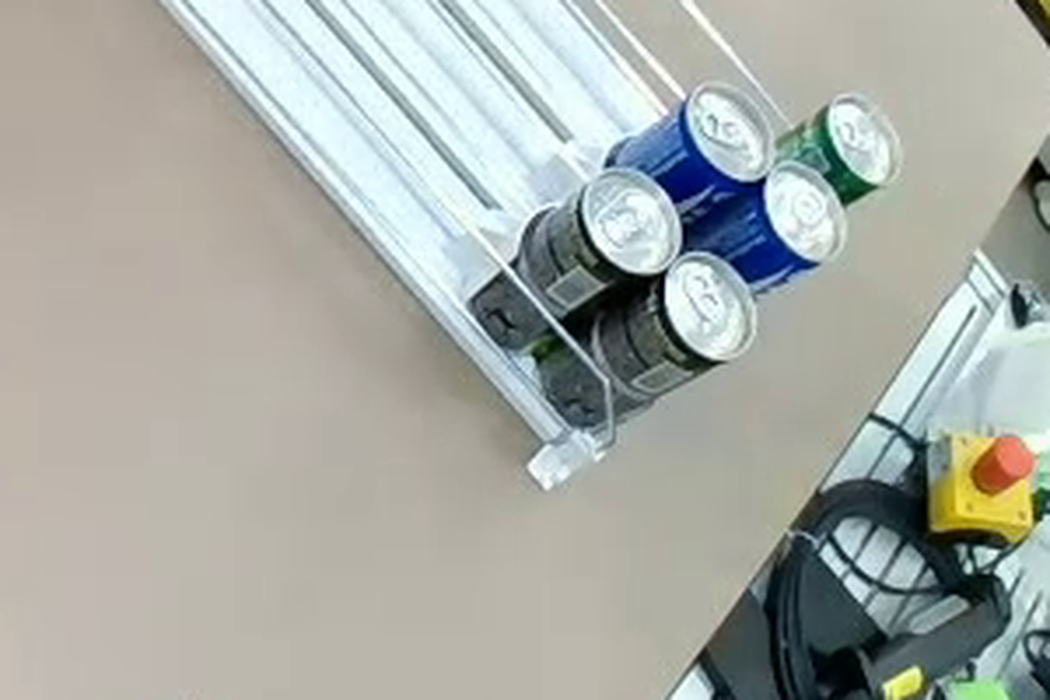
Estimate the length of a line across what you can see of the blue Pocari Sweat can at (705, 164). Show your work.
Actual size ≈ 4.6 cm
Opposite edges: (670, 115), (727, 194)
Apparent size = √((727 − 670)² + (194 − 115)²) = 97 px
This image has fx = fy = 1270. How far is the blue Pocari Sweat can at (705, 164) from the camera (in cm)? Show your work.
Distance from the camera = focal length × actual size / apparent size = 1270 × 4.6 / 97 = 60.2 cm
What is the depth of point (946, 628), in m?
0.894
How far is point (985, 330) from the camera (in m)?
1.089
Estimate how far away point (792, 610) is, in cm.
87.0
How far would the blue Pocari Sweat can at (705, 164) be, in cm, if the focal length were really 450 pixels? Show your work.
Distance from the camera = focal length × actual size / apparent size = 450 × 4.6 / 97 = 21.3 cm
